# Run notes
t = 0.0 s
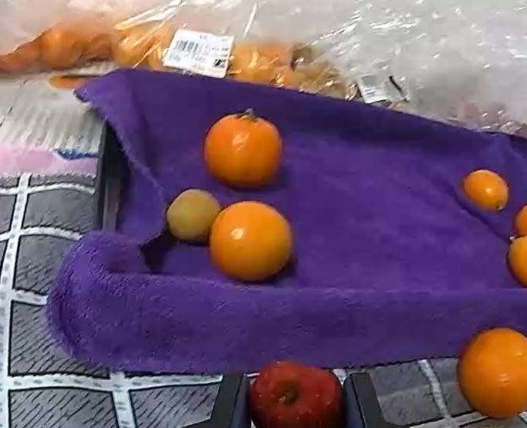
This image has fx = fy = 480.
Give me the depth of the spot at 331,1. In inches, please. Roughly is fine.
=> Roughly 17in
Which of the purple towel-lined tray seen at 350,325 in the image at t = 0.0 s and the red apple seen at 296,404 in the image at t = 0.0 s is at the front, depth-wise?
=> The red apple
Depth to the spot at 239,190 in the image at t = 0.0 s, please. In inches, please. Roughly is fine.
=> Roughly 10in
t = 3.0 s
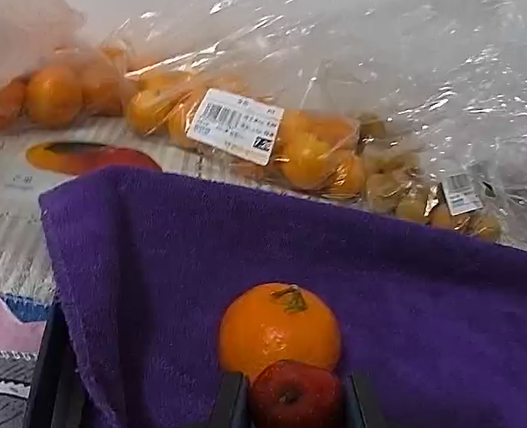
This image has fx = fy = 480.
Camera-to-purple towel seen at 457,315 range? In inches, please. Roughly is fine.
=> Roughly 9in
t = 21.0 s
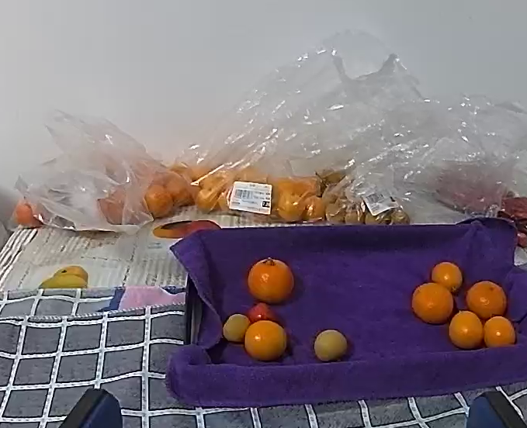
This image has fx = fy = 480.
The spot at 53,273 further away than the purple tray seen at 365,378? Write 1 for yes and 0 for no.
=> 1
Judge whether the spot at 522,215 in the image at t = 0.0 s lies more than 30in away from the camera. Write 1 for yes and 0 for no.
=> 0
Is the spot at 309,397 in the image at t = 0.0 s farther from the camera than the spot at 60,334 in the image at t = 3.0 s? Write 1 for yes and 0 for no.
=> 0
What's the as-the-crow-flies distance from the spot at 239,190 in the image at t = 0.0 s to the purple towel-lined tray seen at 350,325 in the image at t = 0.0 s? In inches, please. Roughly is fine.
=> Roughly 5in
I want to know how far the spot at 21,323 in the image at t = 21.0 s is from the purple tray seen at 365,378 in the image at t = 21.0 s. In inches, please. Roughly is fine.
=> Roughly 13in
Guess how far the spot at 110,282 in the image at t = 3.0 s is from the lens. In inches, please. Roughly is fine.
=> Roughly 6in
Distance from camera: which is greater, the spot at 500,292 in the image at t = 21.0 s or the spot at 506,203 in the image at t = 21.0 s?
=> The spot at 506,203 in the image at t = 21.0 s
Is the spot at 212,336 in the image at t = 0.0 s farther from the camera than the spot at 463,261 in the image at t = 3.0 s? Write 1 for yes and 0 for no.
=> 0
